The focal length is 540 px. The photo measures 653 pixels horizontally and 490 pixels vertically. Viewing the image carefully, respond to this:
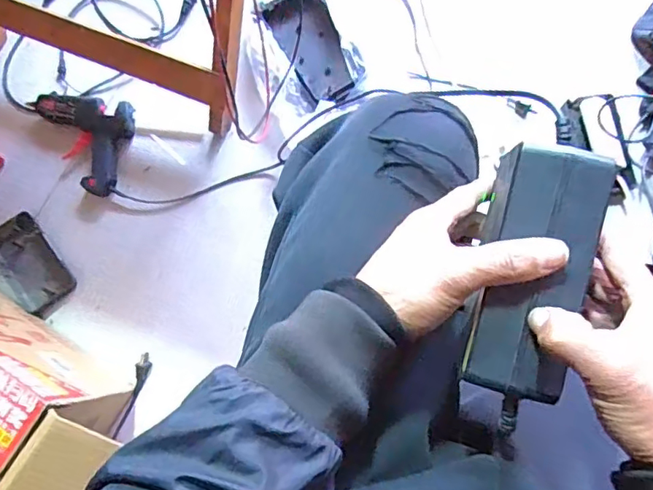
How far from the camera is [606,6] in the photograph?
3.119 feet

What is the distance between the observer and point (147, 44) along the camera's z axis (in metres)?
0.934

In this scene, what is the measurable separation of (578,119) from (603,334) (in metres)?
0.682

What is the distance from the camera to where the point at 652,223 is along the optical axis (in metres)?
0.845

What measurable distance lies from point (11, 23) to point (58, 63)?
0.333ft

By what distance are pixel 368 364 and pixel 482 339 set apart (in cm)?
7.4

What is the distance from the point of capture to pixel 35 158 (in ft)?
2.920

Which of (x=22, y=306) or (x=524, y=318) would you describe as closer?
(x=524, y=318)

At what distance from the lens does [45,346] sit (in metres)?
0.711

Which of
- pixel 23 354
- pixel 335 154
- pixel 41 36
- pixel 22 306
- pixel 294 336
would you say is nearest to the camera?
pixel 294 336

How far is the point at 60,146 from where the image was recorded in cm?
89.2

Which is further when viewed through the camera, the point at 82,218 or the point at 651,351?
the point at 82,218

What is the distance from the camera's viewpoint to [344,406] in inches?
12.65

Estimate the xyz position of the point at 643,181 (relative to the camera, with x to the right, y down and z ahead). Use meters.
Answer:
(0.497, -0.099, 0.851)

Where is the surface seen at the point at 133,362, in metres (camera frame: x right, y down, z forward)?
(-0.287, 0.174, 0.812)

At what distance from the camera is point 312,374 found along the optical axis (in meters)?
0.314

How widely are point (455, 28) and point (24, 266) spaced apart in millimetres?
826

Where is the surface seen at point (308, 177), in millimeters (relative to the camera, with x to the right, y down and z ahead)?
(-15, -58, 462)

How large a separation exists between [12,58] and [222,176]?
42.7 cm

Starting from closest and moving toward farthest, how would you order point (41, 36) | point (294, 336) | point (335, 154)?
1. point (294, 336)
2. point (335, 154)
3. point (41, 36)

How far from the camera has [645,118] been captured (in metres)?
0.861

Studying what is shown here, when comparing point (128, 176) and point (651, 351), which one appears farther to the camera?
point (128, 176)

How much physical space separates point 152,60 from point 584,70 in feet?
2.451
